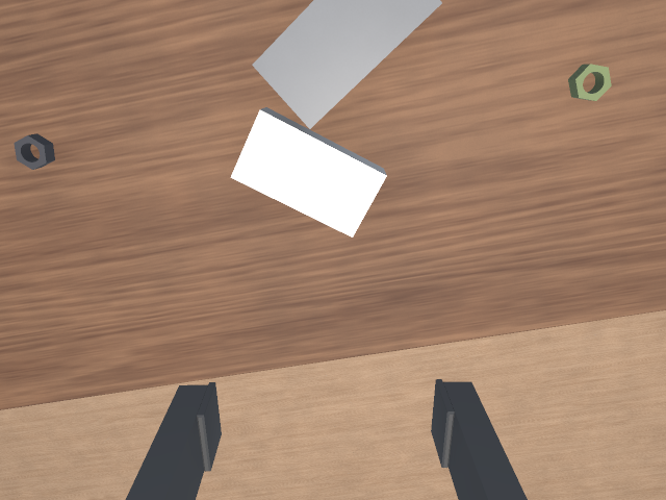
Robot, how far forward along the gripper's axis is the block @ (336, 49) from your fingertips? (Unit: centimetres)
The block @ (336, 49) is 16.2 cm ahead.
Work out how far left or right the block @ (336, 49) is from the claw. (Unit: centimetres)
0.6 cm to the right, approximately.
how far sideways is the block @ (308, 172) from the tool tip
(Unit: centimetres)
Around 1.1 cm to the left.
